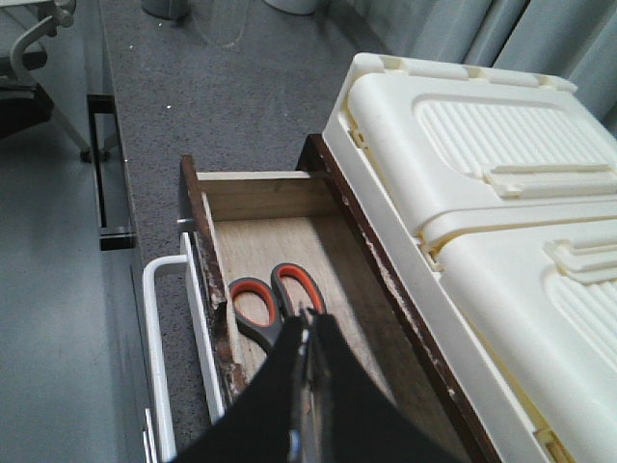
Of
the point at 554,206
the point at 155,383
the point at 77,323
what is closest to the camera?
the point at 155,383

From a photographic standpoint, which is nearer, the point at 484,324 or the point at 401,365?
the point at 484,324

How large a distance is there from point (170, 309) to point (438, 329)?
0.989ft

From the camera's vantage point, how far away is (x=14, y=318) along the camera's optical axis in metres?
1.333

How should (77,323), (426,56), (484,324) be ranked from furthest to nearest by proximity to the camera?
1. (77,323)
2. (426,56)
3. (484,324)

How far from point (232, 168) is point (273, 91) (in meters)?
0.237

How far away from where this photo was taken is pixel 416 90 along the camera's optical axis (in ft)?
1.118

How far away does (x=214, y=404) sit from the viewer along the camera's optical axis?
0.251 metres

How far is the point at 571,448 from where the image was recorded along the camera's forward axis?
19.3 cm

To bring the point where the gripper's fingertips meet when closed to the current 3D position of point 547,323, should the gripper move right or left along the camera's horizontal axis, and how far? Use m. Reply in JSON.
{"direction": "right", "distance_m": 0.105}

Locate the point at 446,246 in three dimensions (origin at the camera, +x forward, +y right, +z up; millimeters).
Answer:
(260, 74, -14)

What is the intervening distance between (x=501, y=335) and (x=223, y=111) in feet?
2.011

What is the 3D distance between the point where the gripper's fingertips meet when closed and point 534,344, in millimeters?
135

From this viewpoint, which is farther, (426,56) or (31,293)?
(31,293)

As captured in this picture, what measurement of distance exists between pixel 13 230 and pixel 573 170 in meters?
1.654

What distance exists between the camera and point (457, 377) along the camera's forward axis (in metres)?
0.251

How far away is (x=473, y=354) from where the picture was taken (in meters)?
0.238

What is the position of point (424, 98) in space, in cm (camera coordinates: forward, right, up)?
(34.2, 8.1, 8.8)

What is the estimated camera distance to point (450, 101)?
0.349m

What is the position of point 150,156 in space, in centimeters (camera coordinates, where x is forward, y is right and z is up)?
(62.4, -21.2, 8.5)

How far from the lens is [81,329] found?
1.363m

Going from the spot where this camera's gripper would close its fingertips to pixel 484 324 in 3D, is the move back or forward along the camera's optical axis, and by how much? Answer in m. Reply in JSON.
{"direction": "forward", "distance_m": 0.115}

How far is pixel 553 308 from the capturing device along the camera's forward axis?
225 millimetres

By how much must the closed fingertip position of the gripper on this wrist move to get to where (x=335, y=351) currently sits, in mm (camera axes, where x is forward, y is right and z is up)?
(-26, 4, 7)

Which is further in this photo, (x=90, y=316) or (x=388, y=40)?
(x=90, y=316)

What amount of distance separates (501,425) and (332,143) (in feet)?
0.734

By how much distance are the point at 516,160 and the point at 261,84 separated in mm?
598
